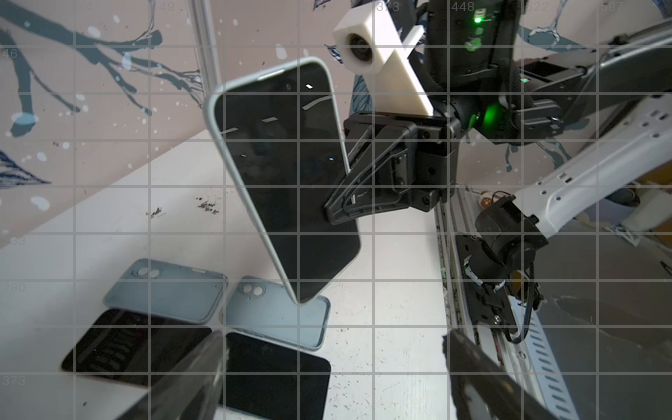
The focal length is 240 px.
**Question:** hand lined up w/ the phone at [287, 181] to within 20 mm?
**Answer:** No

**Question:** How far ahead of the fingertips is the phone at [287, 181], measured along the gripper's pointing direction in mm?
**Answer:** 69 mm

